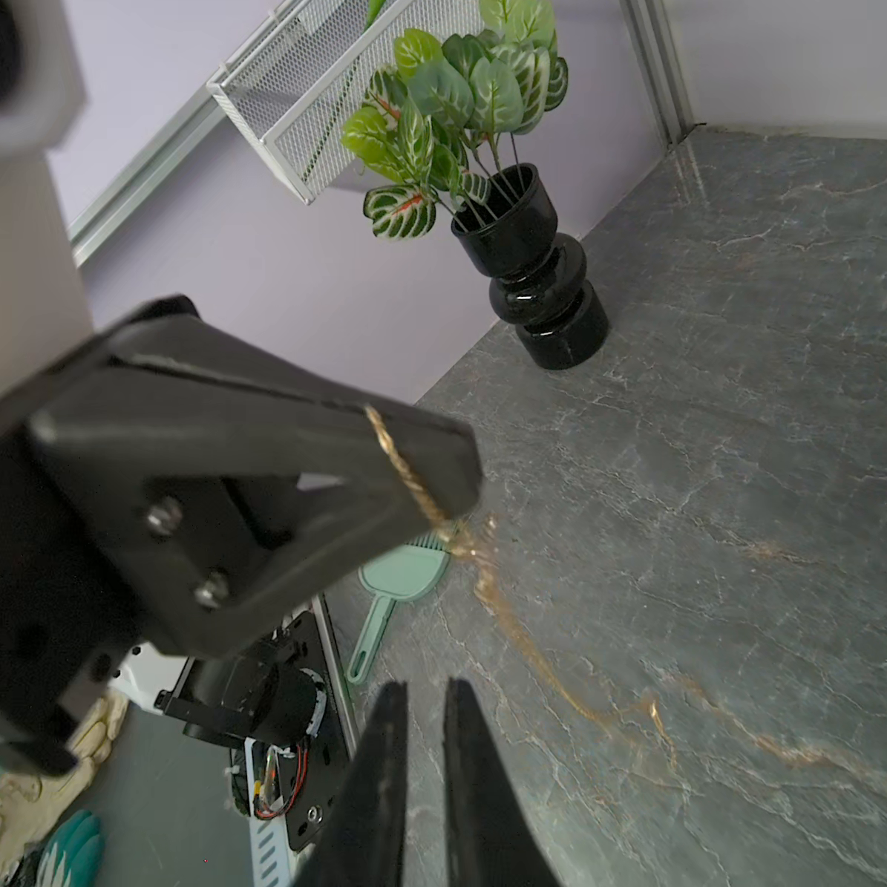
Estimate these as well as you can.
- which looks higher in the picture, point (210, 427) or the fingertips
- Point (210, 427) is higher in the picture.
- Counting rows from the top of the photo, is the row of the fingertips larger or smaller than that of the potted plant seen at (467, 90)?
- The row number is larger for the fingertips.
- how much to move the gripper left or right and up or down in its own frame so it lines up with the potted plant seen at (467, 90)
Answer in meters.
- Go 0.035 meters right and 0.135 meters up.
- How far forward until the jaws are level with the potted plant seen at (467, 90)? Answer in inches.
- About 15.9 inches.
